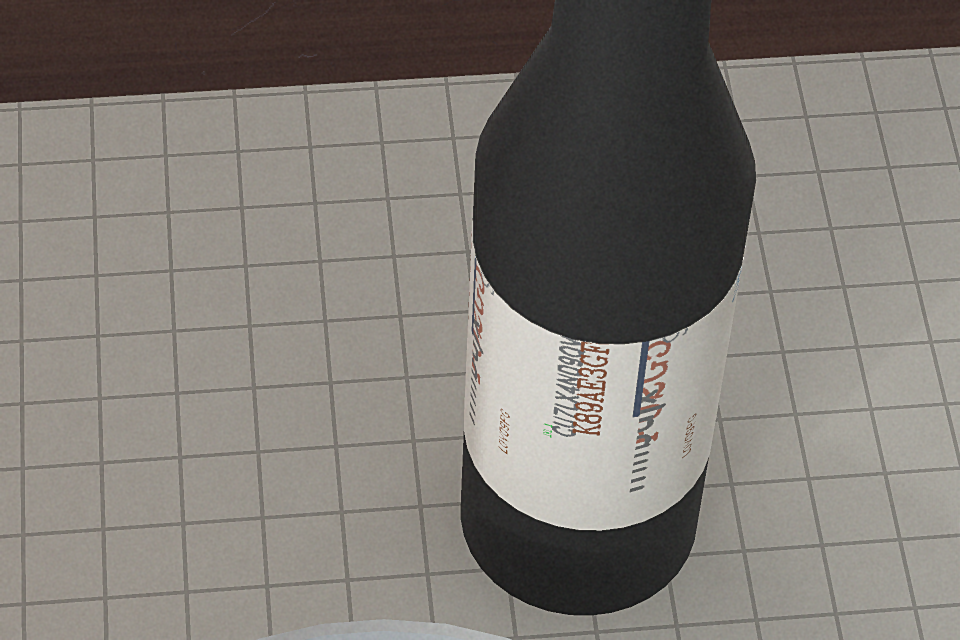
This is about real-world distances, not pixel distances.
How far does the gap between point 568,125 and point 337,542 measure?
0.176m

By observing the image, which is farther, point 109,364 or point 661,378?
point 109,364

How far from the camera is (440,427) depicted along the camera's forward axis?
2.374ft

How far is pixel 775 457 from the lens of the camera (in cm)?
72.1

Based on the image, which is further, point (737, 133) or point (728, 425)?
point (728, 425)

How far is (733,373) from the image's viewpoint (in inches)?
28.98

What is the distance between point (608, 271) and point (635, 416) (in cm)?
5.4

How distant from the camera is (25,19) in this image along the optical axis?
111.1 cm

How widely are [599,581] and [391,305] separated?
0.355 ft

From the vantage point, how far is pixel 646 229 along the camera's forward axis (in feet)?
1.883

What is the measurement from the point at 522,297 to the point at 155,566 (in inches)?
5.87

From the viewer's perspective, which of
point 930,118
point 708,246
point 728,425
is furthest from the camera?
point 930,118

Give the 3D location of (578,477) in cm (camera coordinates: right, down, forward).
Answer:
(2.3, 3.6, 64.2)

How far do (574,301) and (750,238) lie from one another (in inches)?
7.21

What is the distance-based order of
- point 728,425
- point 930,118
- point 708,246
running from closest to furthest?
point 708,246, point 728,425, point 930,118

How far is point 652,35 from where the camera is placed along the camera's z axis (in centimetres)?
54.2

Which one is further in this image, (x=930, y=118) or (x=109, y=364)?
(x=930, y=118)

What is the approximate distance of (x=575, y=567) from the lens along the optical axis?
2.210 feet

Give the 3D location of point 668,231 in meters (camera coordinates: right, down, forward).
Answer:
(0.039, -0.018, 0.576)

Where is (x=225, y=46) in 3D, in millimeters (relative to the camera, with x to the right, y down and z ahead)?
(-103, -111, 1136)

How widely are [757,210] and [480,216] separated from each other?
7.37 inches

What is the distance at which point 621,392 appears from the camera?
24.16 inches

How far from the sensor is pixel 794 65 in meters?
0.800
